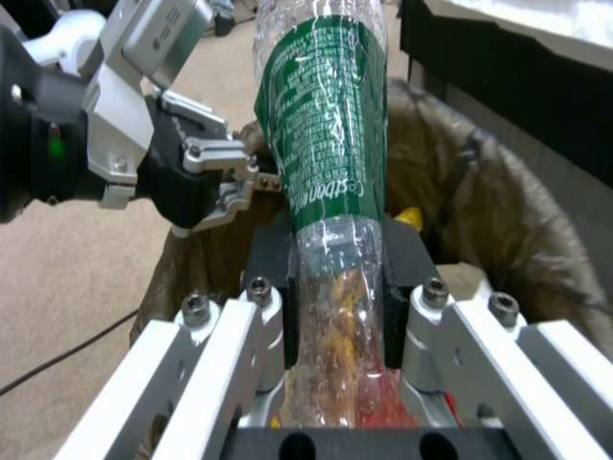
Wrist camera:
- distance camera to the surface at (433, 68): 77.0 centimeters.
